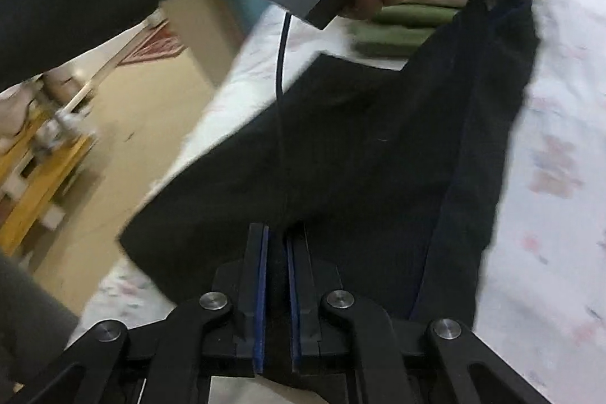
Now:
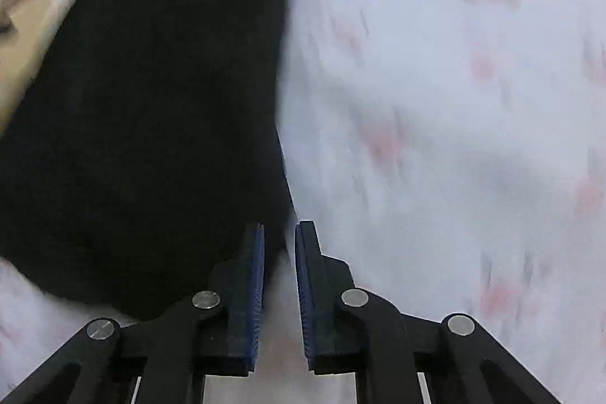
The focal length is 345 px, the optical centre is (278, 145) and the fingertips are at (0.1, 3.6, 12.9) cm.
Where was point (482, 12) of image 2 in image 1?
[540, 198]
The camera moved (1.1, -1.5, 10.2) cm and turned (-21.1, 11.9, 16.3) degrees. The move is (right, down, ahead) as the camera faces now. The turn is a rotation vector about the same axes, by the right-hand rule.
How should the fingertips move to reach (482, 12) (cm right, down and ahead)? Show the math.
Same point in image 1: (540, 198)
Lens distortion: too large to triangulate
Depth by eye ≈ 17.7 cm
Right of the camera ≈ 12.8 cm
Down from the camera ≈ -8.4 cm
From the fingertips = (right, down, depth) - fingertips = (12.8, -8.4, 17.7) - (0.1, 3.6, 12.9) = (12.7, -12.0, 4.8) cm
Between the fingers? no
